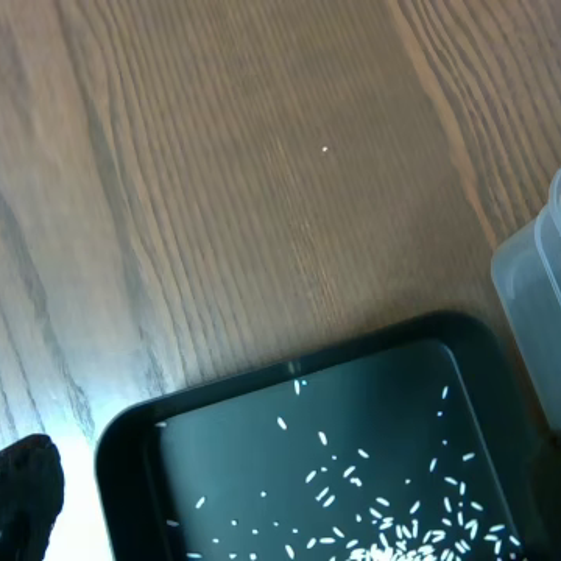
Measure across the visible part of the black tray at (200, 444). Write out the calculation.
Actual span: about 20.5 cm
Edges: (101, 439), (536, 435)
Span in pixels = sqrt((536 - 101)^2 + (439 - 435)^2) = 435 px
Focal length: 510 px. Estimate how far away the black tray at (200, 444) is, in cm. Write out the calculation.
Distance = focal length * actual span / span in pixels = 510 * 20.5 / 435 = 24.0 cm
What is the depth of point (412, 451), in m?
0.256
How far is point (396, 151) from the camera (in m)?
0.288
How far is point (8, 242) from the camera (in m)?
0.279
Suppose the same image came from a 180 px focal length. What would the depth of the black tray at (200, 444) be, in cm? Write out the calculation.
Distance = focal length * actual span / span in pixels = 180 * 20.5 / 435 = 8.5 cm
